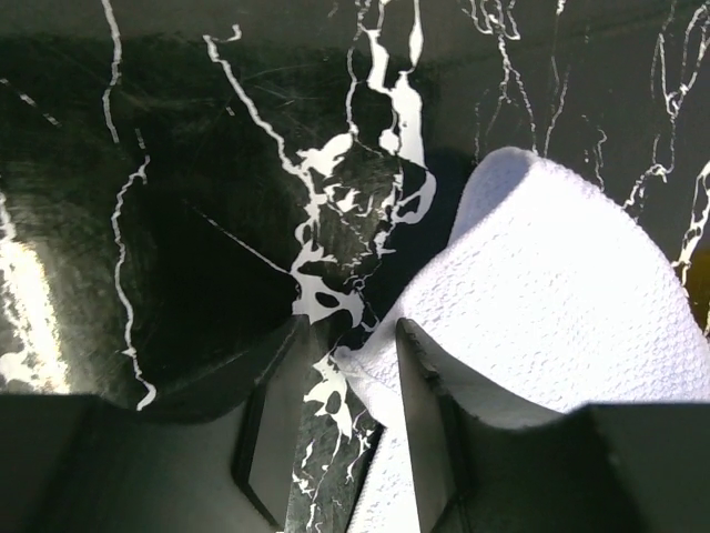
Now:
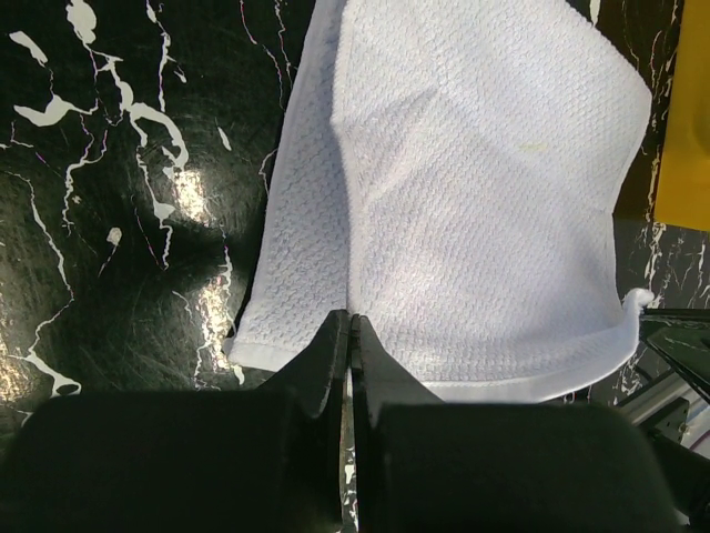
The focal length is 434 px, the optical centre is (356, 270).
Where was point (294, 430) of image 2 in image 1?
on the gripper
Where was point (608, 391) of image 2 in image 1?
out of view
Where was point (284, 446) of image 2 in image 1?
on the gripper
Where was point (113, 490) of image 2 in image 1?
on the gripper
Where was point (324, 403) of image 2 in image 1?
on the gripper
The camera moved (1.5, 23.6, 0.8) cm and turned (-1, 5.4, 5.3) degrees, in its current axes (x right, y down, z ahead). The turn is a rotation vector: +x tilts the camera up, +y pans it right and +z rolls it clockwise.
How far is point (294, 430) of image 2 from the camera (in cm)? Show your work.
Same point in image 1: it moves with the camera, so can't triangulate
Depth ≈ 4.0 cm
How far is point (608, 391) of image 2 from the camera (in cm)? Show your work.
Same point in image 1: out of view, so can't triangulate
Depth ≈ 42.5 cm
